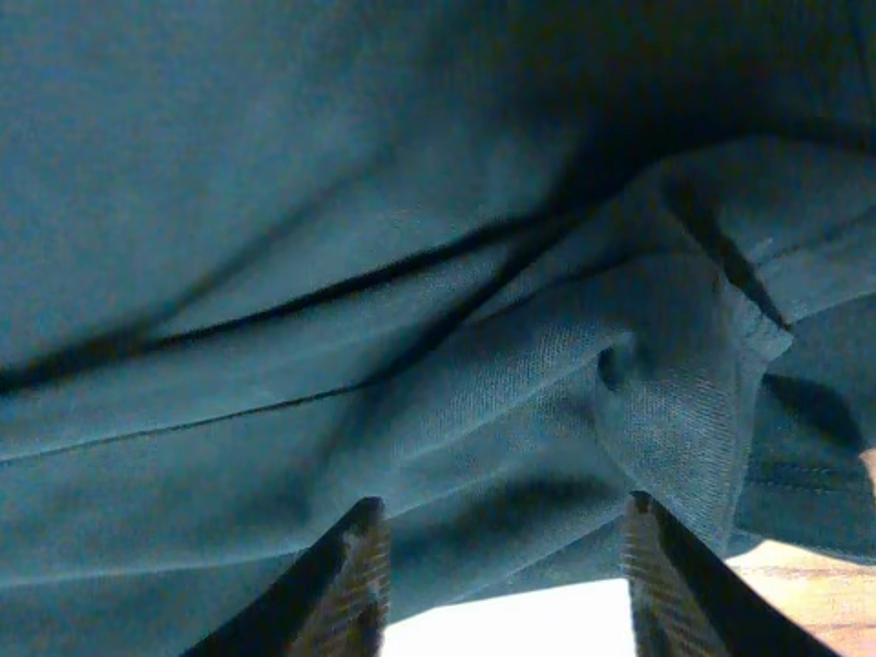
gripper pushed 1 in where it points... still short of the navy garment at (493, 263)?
yes

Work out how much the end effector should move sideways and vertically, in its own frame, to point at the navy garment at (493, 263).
left 0.1 in / up 0.9 in

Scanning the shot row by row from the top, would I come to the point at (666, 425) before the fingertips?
yes

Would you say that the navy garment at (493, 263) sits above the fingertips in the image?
yes

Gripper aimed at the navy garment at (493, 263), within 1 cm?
no

